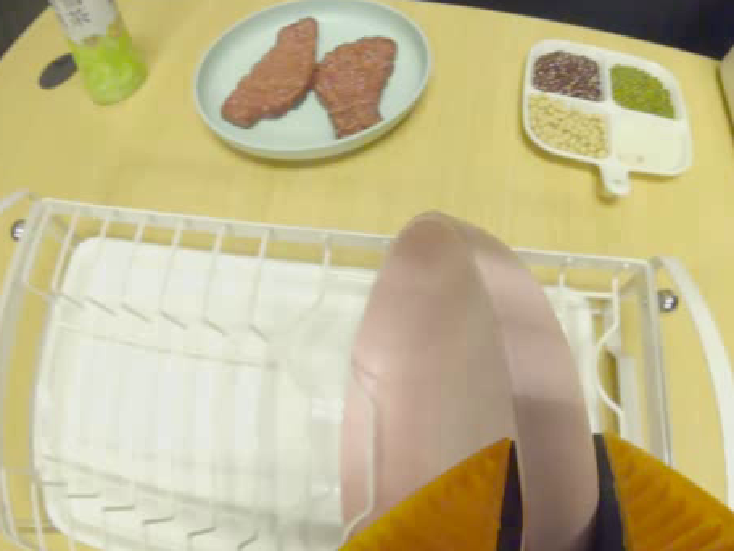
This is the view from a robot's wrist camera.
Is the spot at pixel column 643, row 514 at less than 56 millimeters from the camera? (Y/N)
N
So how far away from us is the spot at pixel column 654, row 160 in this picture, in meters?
0.418 meters
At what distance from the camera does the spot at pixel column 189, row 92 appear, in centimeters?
48.7 centimeters
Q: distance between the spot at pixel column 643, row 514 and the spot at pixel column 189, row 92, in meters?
0.541 meters
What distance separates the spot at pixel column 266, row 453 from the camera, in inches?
12.5 inches
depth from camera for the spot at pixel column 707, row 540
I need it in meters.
0.072 meters
